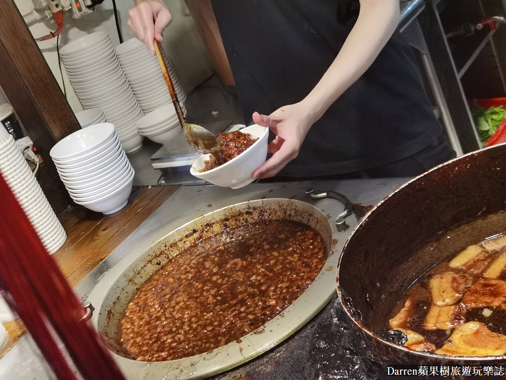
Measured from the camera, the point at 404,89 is 1.26 metres away.
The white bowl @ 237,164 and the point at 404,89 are 0.38 metres apart.
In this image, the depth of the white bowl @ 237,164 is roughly 1.06 metres.
